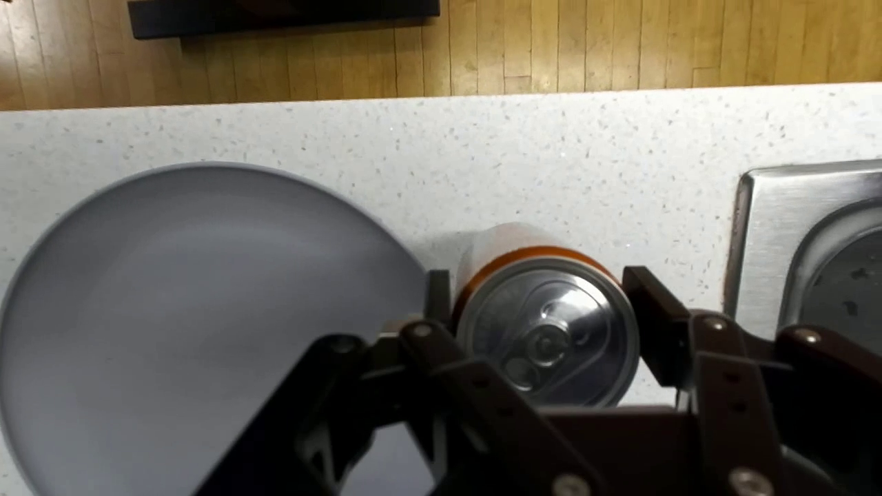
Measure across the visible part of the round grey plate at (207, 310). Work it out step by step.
True span ~ 24.0 cm
Edges: (10, 450), (329, 191)
Span in the image = sqrt((329 - 10)**2 + (450 - 191)**2) = 411 px
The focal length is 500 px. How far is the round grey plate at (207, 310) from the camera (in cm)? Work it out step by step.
Depth = focal length * true span / span in the image = 500 * 24.0 / 411 = 29.2 cm
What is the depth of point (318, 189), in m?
0.26
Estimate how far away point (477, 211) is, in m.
0.28
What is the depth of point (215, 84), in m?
1.10
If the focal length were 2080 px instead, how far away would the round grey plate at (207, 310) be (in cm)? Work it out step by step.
Depth = focal length * true span / span in the image = 2080 * 24.0 / 411 = 121.5 cm
